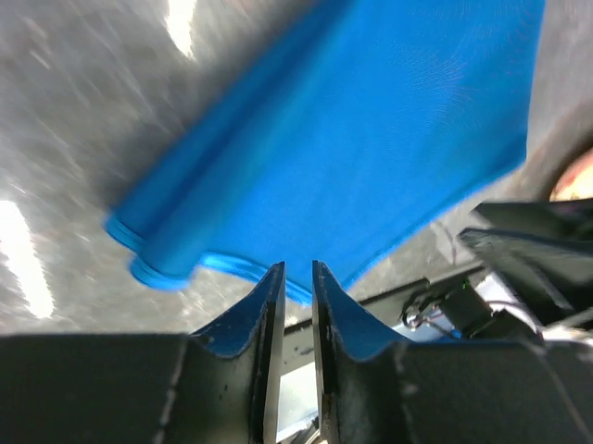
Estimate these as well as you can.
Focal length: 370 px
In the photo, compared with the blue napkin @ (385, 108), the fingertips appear lower.
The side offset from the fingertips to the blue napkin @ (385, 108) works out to 5.1 centimetres to the right.
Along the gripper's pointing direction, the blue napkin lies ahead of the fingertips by 10.6 centimetres.
